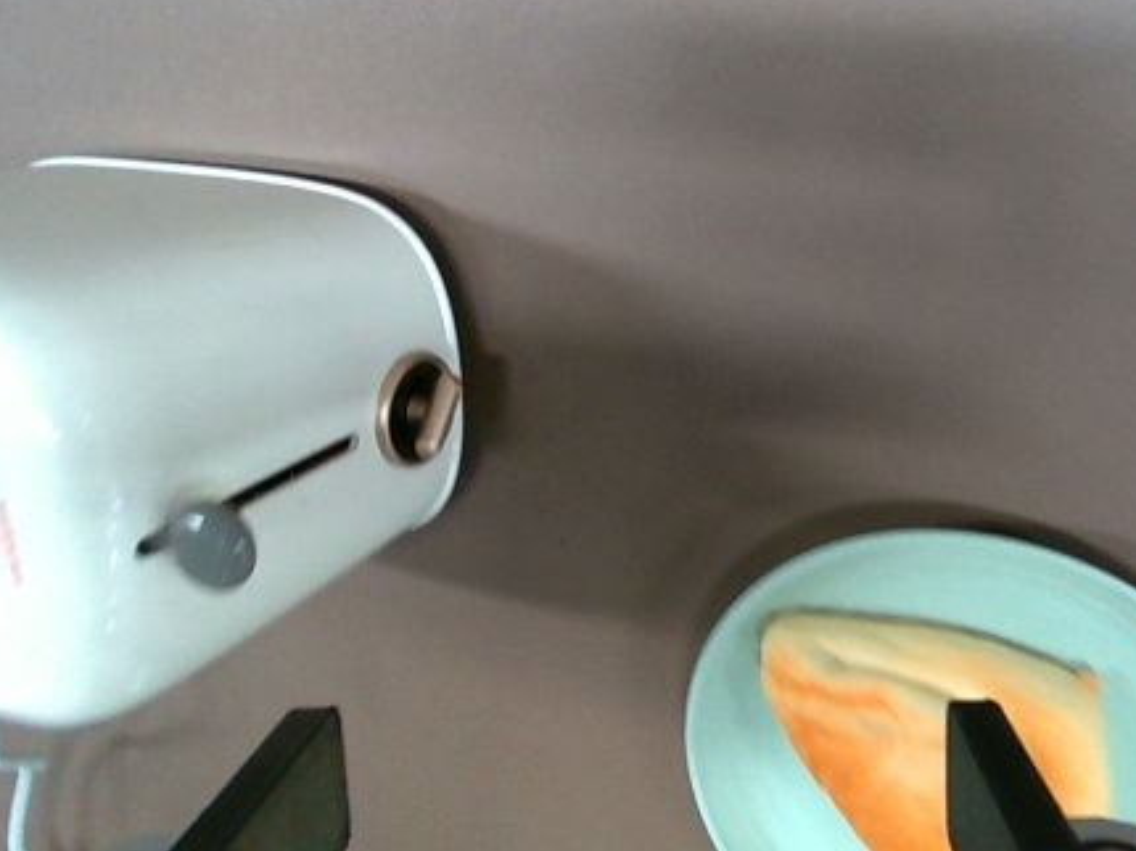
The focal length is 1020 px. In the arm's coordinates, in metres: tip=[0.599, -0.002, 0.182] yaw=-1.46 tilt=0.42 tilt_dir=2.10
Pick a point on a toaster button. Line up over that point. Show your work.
Toaster button: at (212, 548)
Spot straight below the gripper: (912, 352)
Gap right in the picture ~ -0.137 m
Gap up in the picture ~ -0.019 m
Picture right, in the arm's axes = (cos(yaw), sin(yaw)) = (cos(-1.46), sin(-1.46)) = (0.111, -0.994)
Picture up, in the arm's axes = (-sin(yaw), cos(yaw)) = (0.994, 0.111)
Move = gap right * picture right + gap up * picture up = -0.137 * (0.111, -0.994) + (-0.019) * (0.994, 0.111) = (-0.034, 0.134) m
Goal = tip + move = (0.599, -0.002) + (-0.034, 0.134) = (0.565, 0.132) m
Distance to move = sqrt((-0.034)**2 + 0.134**2) = 0.138 m
Lined up already (within 0.02 m)? 0.138 >= 0.02, so no
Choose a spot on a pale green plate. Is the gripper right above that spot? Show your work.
Pale green plate: at (775, 767)
Spot straight below the gripper: (912, 352)
Gap right in the picture ~ -0.043 m
Gap up in the picture ~ -0.164 m
Picture right, in the arm's axes = (cos(yaw), sin(yaw)) = (cos(-1.46), sin(-1.46)) = (0.111, -0.994)
Picture up, in the arm's axes = (-sin(yaw), cos(yaw)) = (0.994, 0.111)
Move = gap right * picture right + gap up * picture up = -0.043 * (0.111, -0.994) + (-0.164) * (0.994, 0.111) = (-0.168, 0.025) m
Goal = tip + move = (0.599, -0.002) + (-0.168, 0.025) = (0.431, 0.023) m
Distance to move = sqrt((-0.168)**2 + 0.025**2) = 0.170 m
Lined up (within 0.02 m)? 0.170 >= 0.02, so no
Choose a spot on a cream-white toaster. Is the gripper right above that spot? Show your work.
Cream-white toaster: at (128, 426)
Spot straight below the gripper: (912, 352)
Gap right in the picture ~ -0.164 m
Gap up in the picture ~ 0.007 m, ignoring height (the point only appears below the landing spot because of the viewpoint)
Picture right, in the arm's axes = (cos(yaw), sin(yaw)) = (cos(-1.46), sin(-1.46)) = (0.111, -0.994)
Picture up, in the arm's axes = (-sin(yaw), cos(yaw)) = (0.994, 0.111)
Move = gap right * picture right + gap up * picture up = -0.164 * (0.111, -0.994) + 0.007 * (0.994, 0.111) = (-0.011, 0.164) m
Goal = tip + move = (0.599, -0.002) + (-0.011, 0.164) = (0.588, 0.162) m
Distance to move = sqrt((-0.011)**2 + 0.164**2) = 0.164 m
Lined up (within 0.02 m)? 0.164 >= 0.02, so no
